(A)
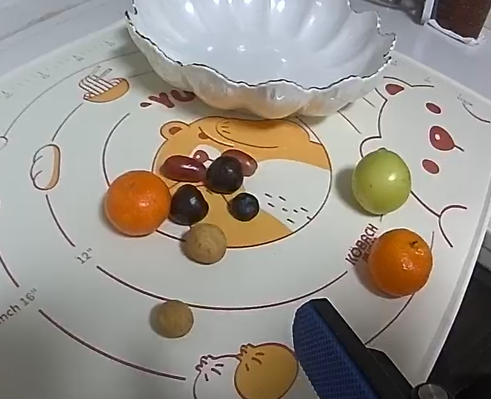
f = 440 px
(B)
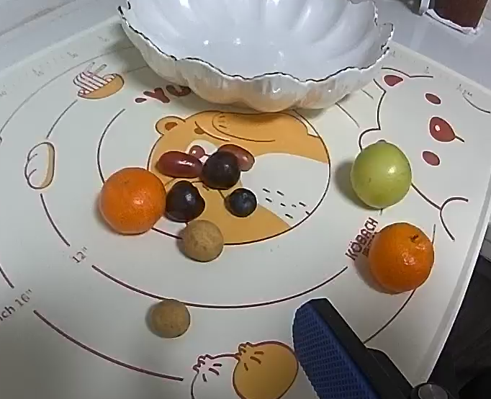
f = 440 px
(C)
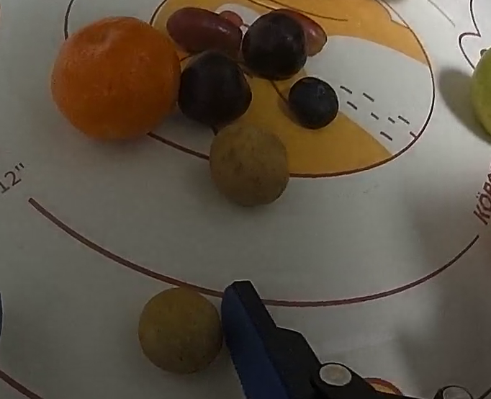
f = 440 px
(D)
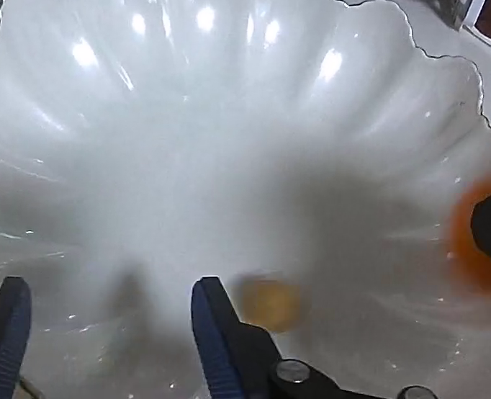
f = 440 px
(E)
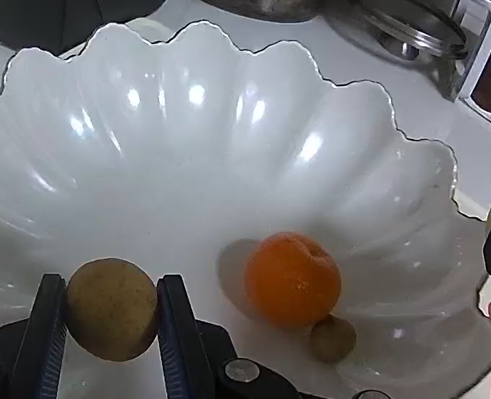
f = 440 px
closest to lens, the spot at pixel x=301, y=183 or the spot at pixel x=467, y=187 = The spot at pixel x=301, y=183
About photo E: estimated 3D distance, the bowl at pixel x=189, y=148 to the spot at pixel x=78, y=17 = 15.0cm
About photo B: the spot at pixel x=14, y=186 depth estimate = 31.4cm
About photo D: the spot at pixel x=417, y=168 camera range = 24.1cm
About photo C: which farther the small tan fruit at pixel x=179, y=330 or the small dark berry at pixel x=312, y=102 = The small dark berry
